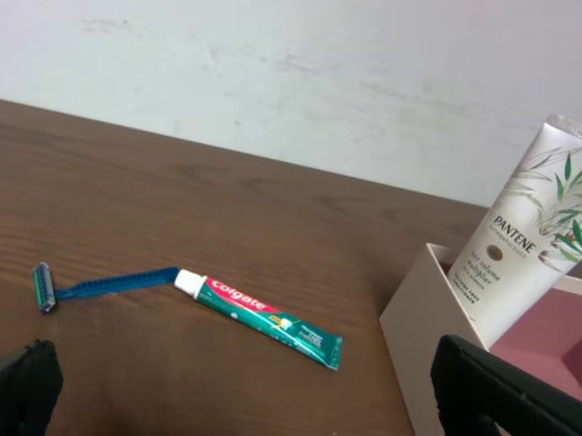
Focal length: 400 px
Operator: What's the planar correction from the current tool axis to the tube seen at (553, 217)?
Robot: Right by 0.189 meters, down by 0.029 meters.
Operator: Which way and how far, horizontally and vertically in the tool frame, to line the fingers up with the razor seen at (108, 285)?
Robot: Left by 0.106 meters, down by 0.119 meters.
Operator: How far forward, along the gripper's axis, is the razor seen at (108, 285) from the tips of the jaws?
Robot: Roughly 0.195 meters.
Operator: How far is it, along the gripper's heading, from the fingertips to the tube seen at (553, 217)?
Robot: Roughly 0.140 meters.
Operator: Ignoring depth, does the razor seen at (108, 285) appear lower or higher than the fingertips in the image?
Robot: Higher.
